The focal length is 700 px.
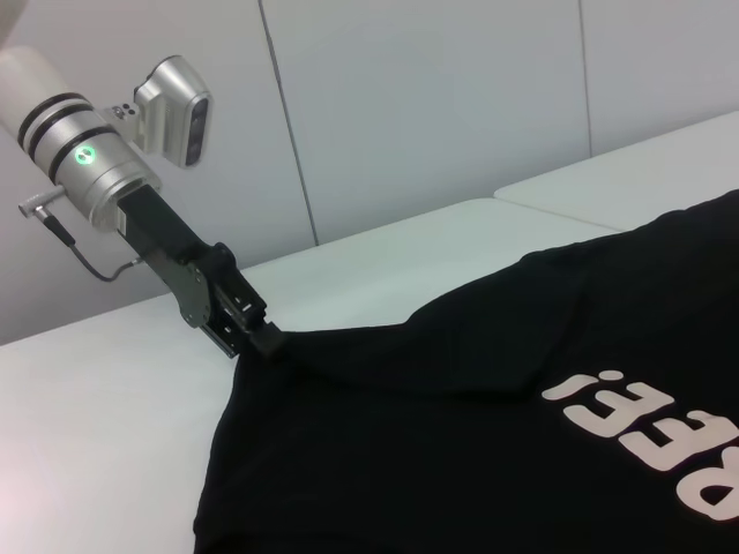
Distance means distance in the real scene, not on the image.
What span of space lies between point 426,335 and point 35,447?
285 millimetres

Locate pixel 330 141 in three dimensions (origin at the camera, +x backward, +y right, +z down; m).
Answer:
(-0.829, -0.054, -0.164)

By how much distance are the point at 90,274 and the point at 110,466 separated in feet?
1.28

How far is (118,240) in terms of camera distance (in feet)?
2.58

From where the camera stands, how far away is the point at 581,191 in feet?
2.60

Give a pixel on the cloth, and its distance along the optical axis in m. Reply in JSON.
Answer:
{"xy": [462, 462], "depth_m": 0.370}

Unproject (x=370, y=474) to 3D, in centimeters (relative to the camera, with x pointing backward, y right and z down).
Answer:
(-37.5, -0.3, 10.5)

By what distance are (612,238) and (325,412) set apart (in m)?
0.33

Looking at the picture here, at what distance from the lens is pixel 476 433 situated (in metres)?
0.39

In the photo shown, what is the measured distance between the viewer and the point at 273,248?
33.34 inches

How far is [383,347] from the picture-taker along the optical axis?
0.51 metres

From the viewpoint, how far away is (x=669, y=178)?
2.528ft

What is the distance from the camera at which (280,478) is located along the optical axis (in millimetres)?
388

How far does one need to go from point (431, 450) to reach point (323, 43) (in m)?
0.55

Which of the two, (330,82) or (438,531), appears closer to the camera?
(438,531)

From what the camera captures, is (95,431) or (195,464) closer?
(195,464)

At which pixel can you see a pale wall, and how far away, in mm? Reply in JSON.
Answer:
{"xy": [439, 104], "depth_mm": 856}

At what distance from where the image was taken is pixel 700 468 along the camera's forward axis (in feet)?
1.08

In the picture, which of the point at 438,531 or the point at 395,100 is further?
the point at 395,100
